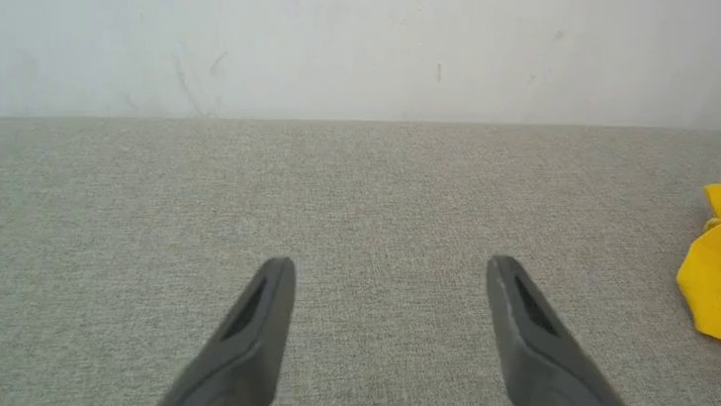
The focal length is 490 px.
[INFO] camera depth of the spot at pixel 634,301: 232mm
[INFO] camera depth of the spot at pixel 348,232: 268mm
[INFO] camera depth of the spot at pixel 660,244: 270mm
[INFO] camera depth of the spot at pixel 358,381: 195mm
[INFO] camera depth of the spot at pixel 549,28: 497mm
